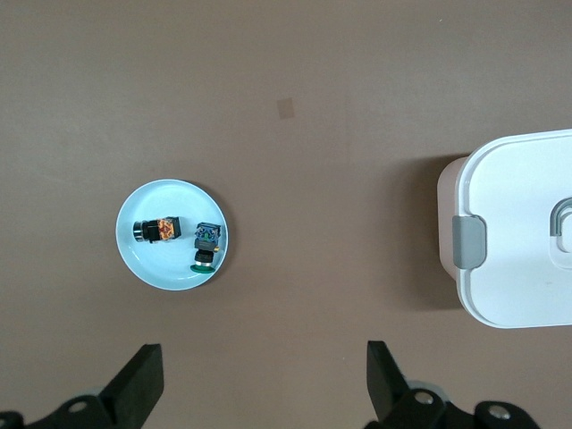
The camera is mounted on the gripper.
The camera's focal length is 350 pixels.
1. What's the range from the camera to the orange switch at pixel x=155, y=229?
Approx. 545 millimeters
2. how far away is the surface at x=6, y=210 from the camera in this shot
Approx. 586 millimeters
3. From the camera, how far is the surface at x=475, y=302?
Approx. 422 millimeters
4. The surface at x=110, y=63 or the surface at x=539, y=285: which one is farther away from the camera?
The surface at x=110, y=63
